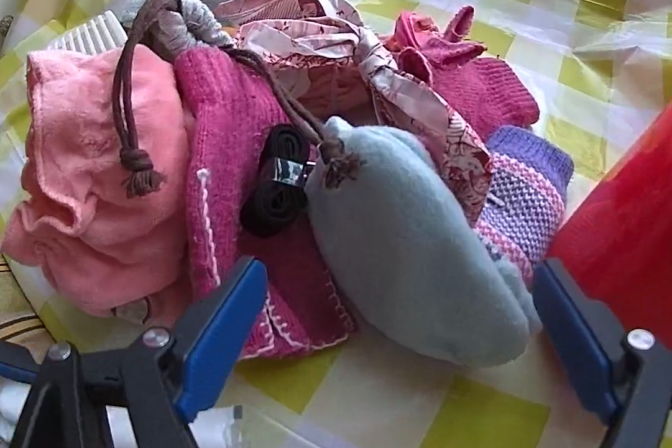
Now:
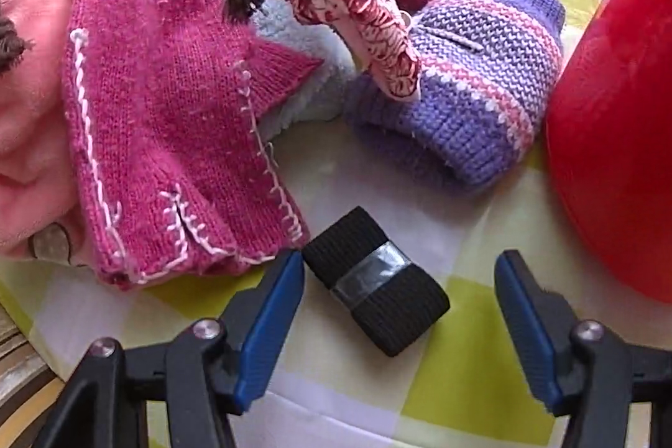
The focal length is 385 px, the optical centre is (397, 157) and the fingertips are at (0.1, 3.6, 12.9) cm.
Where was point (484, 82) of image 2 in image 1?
[502, 238]
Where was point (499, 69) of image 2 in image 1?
[514, 226]
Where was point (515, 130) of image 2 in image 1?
[520, 278]
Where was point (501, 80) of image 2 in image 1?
[514, 236]
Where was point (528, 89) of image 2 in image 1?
[534, 242]
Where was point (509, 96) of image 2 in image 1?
[519, 249]
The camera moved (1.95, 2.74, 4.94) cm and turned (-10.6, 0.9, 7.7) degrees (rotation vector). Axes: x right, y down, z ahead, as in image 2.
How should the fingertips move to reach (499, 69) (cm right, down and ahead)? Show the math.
Same point in image 1: (514, 226)
Lens distortion: small
Corrected for the turn = (514, 226) rotated by (10.6, -0.9, -7.7) degrees = (509, 139)
Shift in y = 139 - 69 = 70 px
Pixels from centre = 139 - 157 = -18 px
Depth = (focal length × move down - pixels from centre × move ahead) / shift = (385 × 2.74 - (-18) × 4.94) / 70 = (1054.9 - (-88.92)) / 70 = 1143.82 / 70 = 16.3 cm
Right of the camera ≈ 4.5 cm
Down from the camera ≈ -3.9 cm
From the fingertips = (right, down, depth) - fingertips = (4.5, -3.9, 16.3) - (0.1, 3.6, 12.9) = (4.4, -7.5, 3.4) cm
If I closed now, would that point be between the fingertips? no
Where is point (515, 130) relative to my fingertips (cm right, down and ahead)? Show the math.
Same point in image 1: (520, 278)
Lens distortion: too large to triangulate
Depth by eye ≈ 14.3 cm
Right of the camera = (x - centre x) × depth / focal length = (515 - 397) × 14.3 / 385 = 4.4 cm
Down from the camera = (y - centre y) × depth / focal length = (130 - 157) × 14.3 / 385 = -1.0 cm
From the fingertips = (right, down, depth) - fingertips = (4.4, -1.0, 14.3) - (0.1, 3.6, 12.9) = (4.3, -4.6, 1.4) cm
If I closed now, would that point be between the fingertips? no
